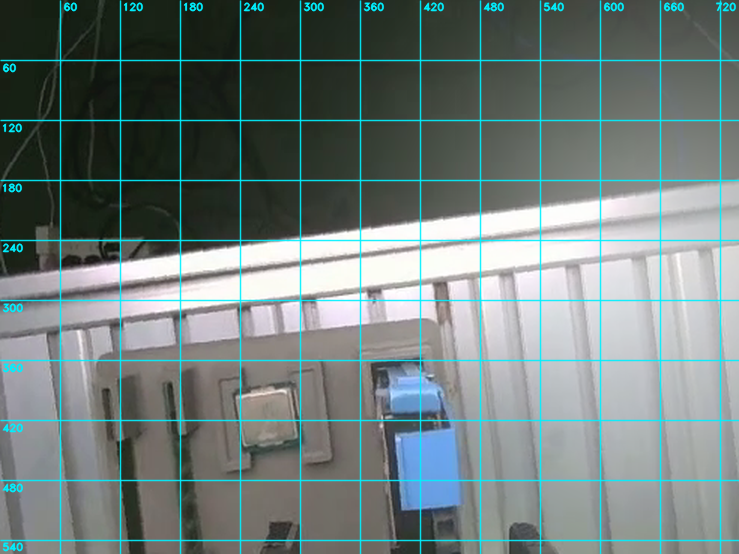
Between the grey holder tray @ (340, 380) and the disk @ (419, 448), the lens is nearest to the disk.
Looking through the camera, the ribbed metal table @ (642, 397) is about 35.0 centimeters away.
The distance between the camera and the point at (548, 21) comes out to 119.1 centimeters.
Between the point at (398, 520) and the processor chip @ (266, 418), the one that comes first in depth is the point at (398, 520).
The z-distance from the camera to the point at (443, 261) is 35.7 centimeters.
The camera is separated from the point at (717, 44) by 119.0 centimeters.
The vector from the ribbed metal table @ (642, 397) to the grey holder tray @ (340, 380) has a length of 18.0 centimeters.
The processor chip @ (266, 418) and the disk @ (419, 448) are 15.9 centimeters apart.
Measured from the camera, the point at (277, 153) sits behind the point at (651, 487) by 84.1 centimeters.
